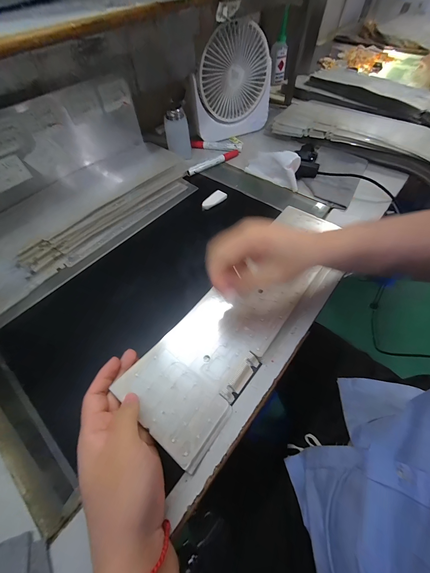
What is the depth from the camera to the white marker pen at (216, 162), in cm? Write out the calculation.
Opposite edges: (187, 173), (239, 151)
Actual size across the view ≈ 13.1 cm
Apparent size = √((239 - 187)² + (173 - 151)²) = 56 px
Focal length ≈ 220 px
Distance from the camera = focal length × actual size / apparent size = 220 × 13.1 / 56 = 51.5 cm
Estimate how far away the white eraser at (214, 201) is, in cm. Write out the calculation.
Opposite edges: (202, 209), (226, 193)
Actual size across the view ≈ 5.8 cm
Apparent size = √((226 - 202)² + (209 - 193)²) = 29 px
Distance from the camera = focal length × actual size / apparent size = 220 × 5.8 / 29 = 44.0 cm
